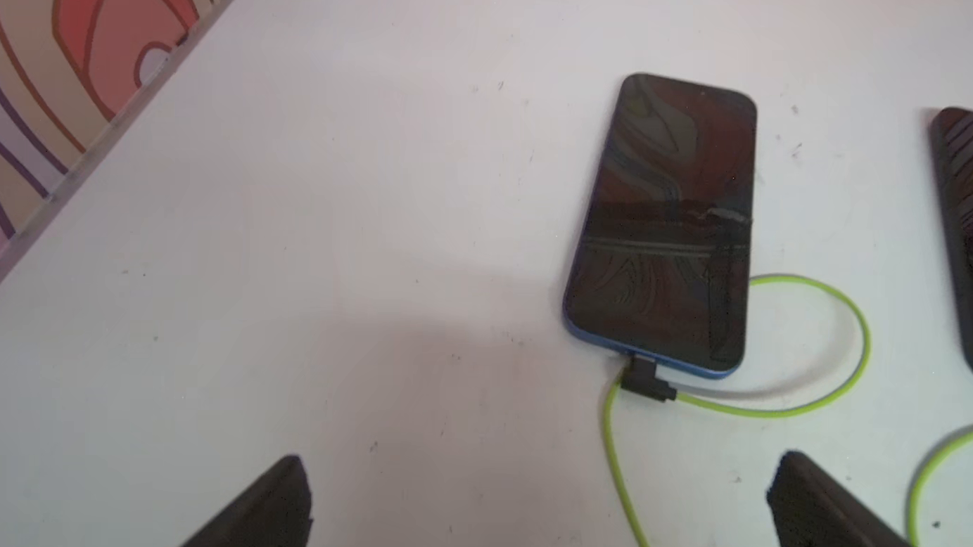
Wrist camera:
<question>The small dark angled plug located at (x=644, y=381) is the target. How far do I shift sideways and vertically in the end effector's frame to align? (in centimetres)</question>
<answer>4.0 cm to the right and 4.2 cm down.</answer>
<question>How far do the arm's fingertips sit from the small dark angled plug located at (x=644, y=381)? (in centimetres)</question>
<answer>9.0 cm.</answer>
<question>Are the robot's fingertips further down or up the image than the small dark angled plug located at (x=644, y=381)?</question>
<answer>Down.</answer>
